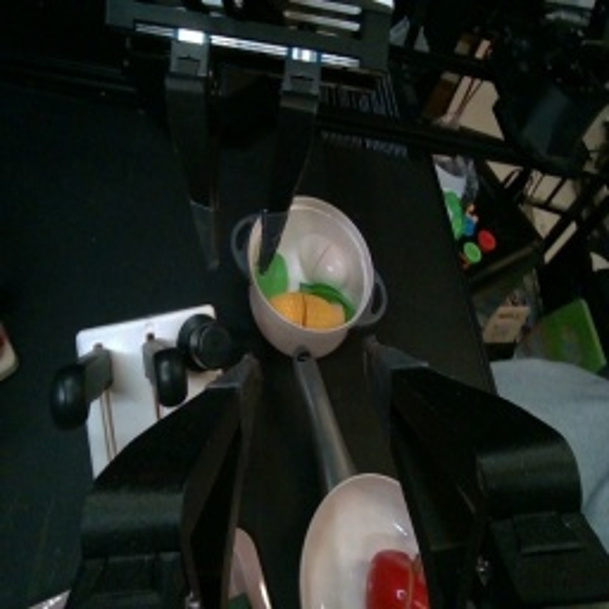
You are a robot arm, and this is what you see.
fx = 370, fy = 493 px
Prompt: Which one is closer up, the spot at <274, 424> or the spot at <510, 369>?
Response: the spot at <274, 424>

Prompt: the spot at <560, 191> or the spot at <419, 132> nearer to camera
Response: the spot at <419, 132>

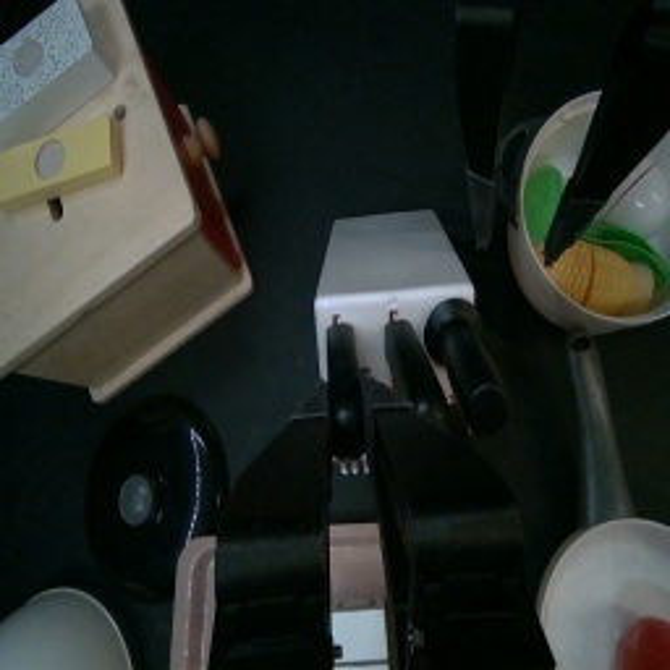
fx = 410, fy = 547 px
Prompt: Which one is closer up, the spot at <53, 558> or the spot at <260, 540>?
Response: the spot at <260, 540>

